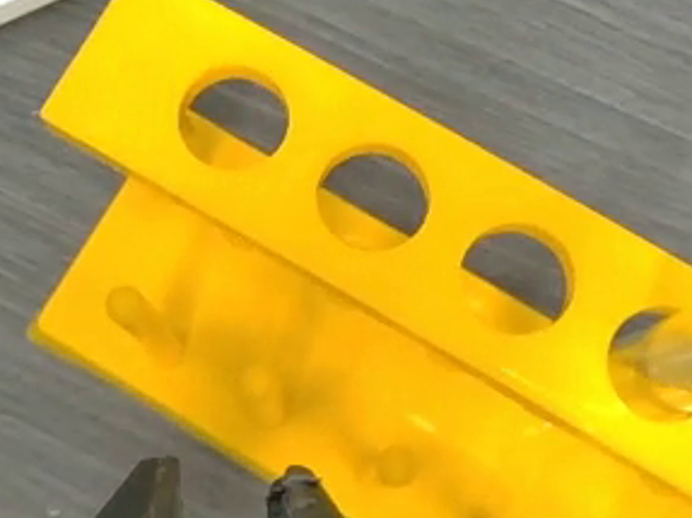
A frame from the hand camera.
Give me the difference in range between the point at 305,333 and the point at 92,73, the first being farther. Reply in plain English.
From the viewpoint, the point at 305,333 is farther than the point at 92,73 by approximately 2.6 in.
Looking at this photo, what's the depth of the point at 153,1? Reply in plain English.
Relative to the camera, the point at 153,1 sits at a depth of 8.4 in.
Distance of the point at 314,83 relative to the point at 305,333? Reply in plain English.
The point at 314,83 lies at a distance from the point at 305,333 of about 3.3 in.
So which is further, the point at 247,352 or the point at 148,25? Reply in plain English.
Between the point at 247,352 and the point at 148,25, the one lying at greater depth is the point at 247,352.
Tell me how far into the scene the point at 47,273 sits, measured from the camera. Reply in plain English.
The point at 47,273 sits 11.4 in from the camera.
